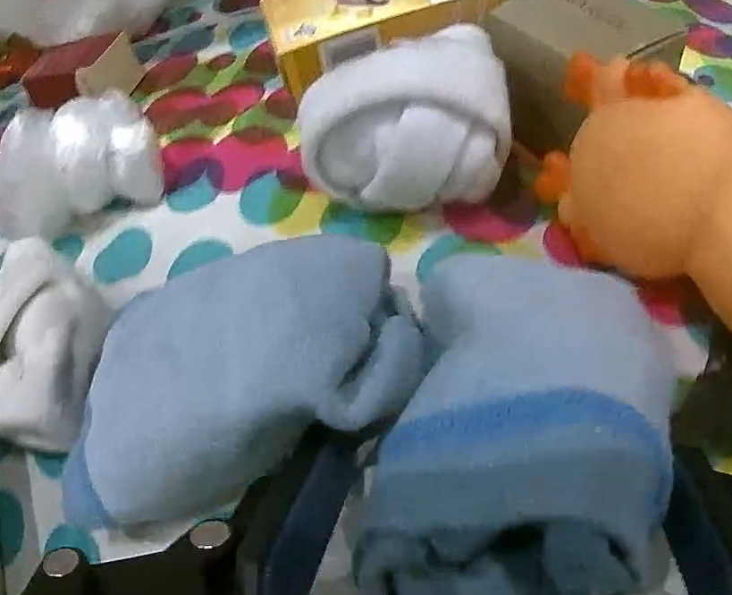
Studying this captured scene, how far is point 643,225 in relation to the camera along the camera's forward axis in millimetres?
108

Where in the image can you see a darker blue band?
(532, 414)

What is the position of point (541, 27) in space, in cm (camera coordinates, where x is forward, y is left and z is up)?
(13.5, -4.6, 7.6)

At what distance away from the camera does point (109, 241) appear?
0.185 m

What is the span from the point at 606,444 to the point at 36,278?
0.154m

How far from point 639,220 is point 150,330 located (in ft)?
0.362

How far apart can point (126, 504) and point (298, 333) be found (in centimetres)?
5.8

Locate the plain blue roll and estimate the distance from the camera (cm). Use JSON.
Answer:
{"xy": [234, 382], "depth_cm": 10.1}

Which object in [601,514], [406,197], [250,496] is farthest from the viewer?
[406,197]

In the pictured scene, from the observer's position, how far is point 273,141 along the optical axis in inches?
7.58

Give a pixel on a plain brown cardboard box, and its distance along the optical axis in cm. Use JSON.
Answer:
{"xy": [592, 33], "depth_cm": 12.9}

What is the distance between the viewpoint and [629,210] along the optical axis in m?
0.109

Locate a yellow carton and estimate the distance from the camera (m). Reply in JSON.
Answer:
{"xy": [377, 20], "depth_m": 0.175}

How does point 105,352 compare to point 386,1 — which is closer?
point 105,352

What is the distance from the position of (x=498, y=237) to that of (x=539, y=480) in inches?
3.55

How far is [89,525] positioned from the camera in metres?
0.129

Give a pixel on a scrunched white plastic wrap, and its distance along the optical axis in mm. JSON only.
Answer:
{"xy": [73, 158], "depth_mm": 170}

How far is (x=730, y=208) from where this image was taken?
9.5cm

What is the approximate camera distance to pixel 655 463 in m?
0.074

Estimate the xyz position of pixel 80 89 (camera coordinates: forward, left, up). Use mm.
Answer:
(221, 139, 93)

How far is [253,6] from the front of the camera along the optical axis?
25.9cm

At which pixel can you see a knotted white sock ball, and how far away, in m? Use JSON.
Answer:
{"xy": [408, 131], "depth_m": 0.130}
